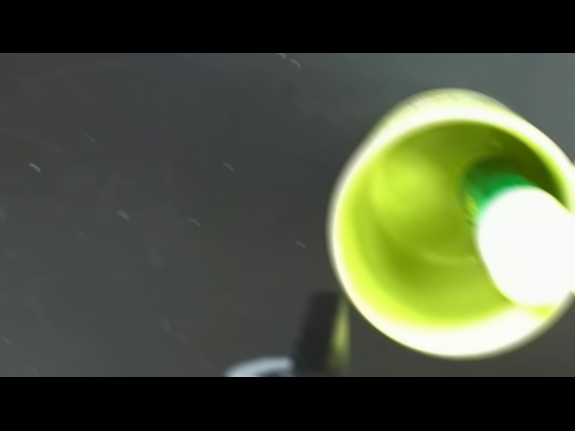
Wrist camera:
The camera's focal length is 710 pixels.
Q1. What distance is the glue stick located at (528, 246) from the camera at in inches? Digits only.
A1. 8.2

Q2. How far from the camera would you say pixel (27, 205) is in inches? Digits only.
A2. 14.4

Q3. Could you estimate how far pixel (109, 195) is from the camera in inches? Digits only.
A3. 14.0

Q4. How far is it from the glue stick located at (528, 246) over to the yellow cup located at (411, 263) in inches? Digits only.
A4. 4.0

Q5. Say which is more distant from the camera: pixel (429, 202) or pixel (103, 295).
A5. pixel (103, 295)

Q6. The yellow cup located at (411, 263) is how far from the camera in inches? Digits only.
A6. 12.1

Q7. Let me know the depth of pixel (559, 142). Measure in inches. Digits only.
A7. 12.1

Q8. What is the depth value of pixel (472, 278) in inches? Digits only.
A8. 11.8

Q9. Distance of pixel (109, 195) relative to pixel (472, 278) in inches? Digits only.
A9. 6.9

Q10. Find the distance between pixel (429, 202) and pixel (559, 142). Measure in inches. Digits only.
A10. 2.6

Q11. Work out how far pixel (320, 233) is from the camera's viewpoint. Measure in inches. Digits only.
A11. 13.4

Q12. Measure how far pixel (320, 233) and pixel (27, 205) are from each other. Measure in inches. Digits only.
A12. 5.5

